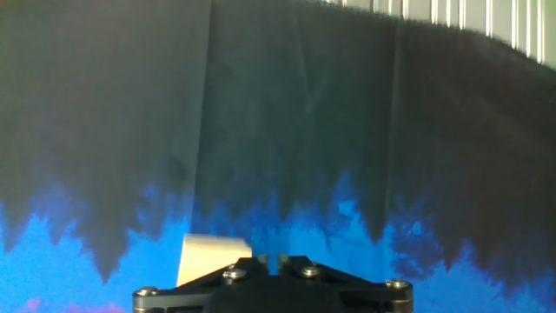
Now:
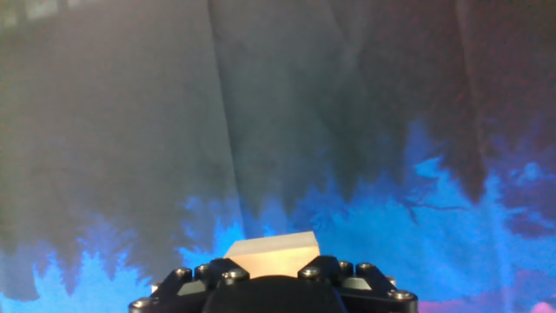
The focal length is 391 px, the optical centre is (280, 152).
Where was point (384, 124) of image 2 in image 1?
[323, 166]
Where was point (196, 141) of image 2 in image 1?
[169, 140]
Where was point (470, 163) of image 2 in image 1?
[377, 212]
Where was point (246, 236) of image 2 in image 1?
[191, 232]
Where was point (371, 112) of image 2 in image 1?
[316, 154]
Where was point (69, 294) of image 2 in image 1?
[7, 251]
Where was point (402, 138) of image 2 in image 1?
[334, 180]
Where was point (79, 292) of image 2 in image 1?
[17, 252]
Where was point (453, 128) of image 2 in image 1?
[371, 182]
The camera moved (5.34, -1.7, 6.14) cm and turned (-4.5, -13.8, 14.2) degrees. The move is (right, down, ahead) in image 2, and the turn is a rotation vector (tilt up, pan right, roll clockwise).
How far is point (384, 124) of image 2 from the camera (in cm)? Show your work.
Match in image 1: (323, 166)
Lens distortion: small
Corrected for the turn = (323, 166) rotated by (4.5, 13.8, -14.2) degrees = (420, 112)
Parallax in x = 420 - 384 = 36 px
Pixels from centre = 420 - 280 = 140 px
Depth = (focal length × move right - pixels from centre × move ahead) / parallax = (391 × 5.34 - 140 × 6.14) / 36 = (2087.94 - 859.6) / 36 = 1228.34 / 36 = 34.1 cm
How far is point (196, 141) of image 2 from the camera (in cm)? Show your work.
Match in image 1: (169, 140)
Lens distortion: small
Corrected for the turn = (169, 140) rotated by (4.5, 13.8, -14.2) degrees = (262, 126)
Parallax in x = 262 - 196 = 66 px
Pixels from centre = 262 - 280 = -18 px
Depth = (focal length × move right - pixels from centre × move ahead) / parallax = (391 × 5.34 - (-18) × 6.14) / 66 = (2087.94 - (-110.52)) / 66 = 2198.46 / 66 = 33.3 cm
